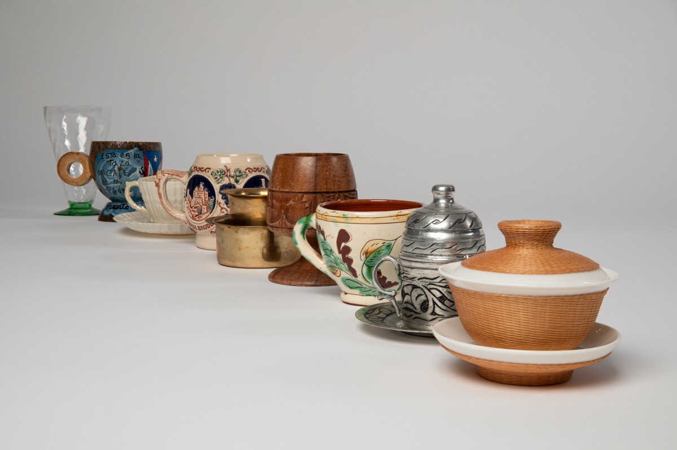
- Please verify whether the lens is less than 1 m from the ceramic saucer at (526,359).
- Yep.
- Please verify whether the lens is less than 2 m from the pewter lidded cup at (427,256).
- Yep.
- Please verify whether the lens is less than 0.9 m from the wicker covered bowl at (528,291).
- Yep.
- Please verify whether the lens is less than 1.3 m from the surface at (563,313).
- Yep.
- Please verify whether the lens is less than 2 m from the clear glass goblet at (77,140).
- Yep.
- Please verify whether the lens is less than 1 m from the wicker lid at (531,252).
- Yep.
